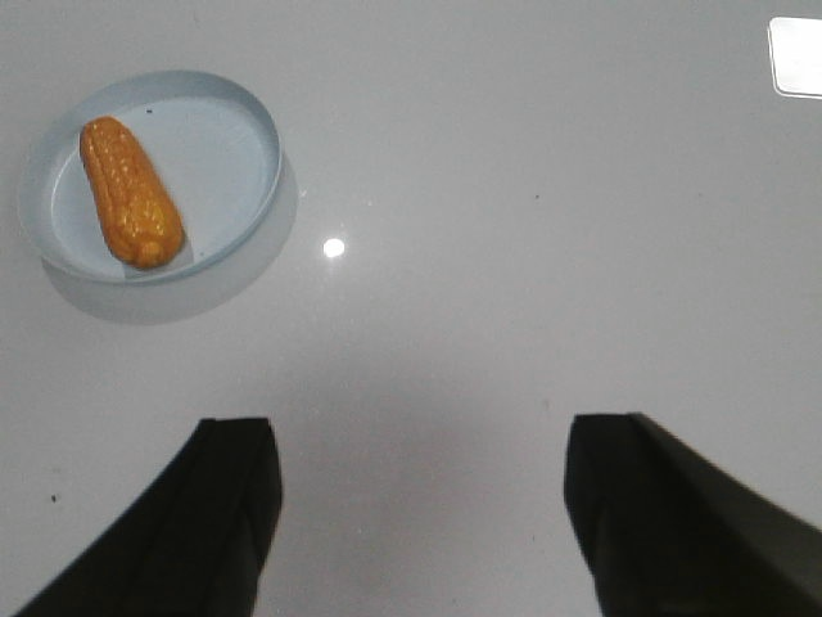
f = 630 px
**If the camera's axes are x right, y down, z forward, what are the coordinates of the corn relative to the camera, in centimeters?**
[-16.5, -4.3, 39.5]

